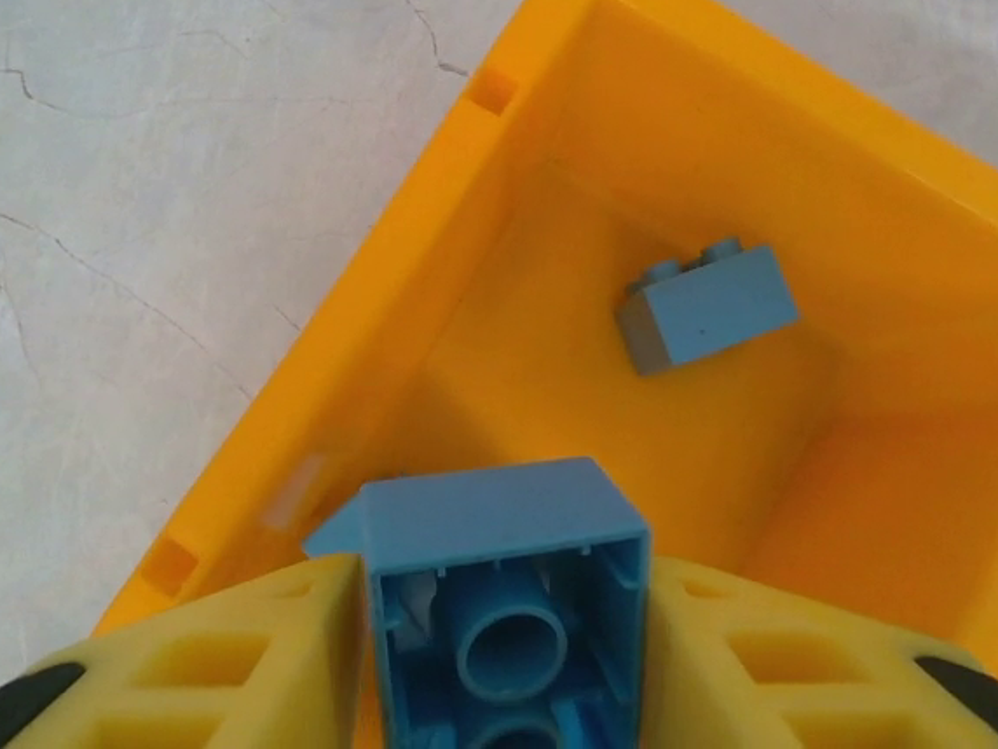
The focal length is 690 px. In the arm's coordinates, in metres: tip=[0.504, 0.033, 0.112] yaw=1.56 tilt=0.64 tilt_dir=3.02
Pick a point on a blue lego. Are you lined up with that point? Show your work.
Blue lego: pixel (501, 522)
Where the gripper would land, going straight down: (496, 591)
Offset right in the image ≈ 0.000 m
Offset up in the image ≈ 0.010 m
Image right, in the arm's axes = (cos(yaw), sin(yaw)) = (cos(1.56), sin(1.56)) = (0.011, 1.000)
Image up, in the arm's axes = (-sin(yaw), cos(yaw)) = (-1.000, 0.011)
Move = offset right × image right + offset up × image up = 0.000 × (0.011, 1.000) + 0.010 × (-1.000, 0.011) = (-0.010, 0.000) m
New position = tip + move = (0.504, 0.033) + (-0.010, 0.000) = (0.494, 0.033) m
Distance to move = √((-0.010)² + 0.000²) = 0.010 m
Lined up (within 0.02 m)? 0.010 < 0.02, so yes
